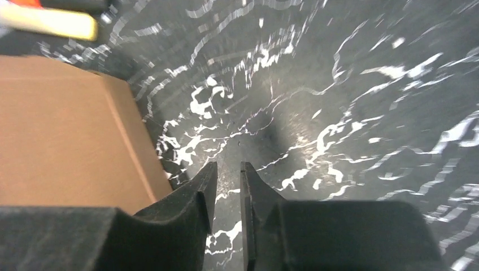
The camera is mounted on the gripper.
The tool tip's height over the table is 0.101 m.
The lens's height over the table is 0.245 m.
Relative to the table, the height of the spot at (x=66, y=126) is 0.090 m.
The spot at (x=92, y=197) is 0.090 m above the table.
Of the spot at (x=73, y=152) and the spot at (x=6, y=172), the spot at (x=73, y=152) is lower.
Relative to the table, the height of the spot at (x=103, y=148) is 0.069 m.
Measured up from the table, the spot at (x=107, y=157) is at 0.068 m.
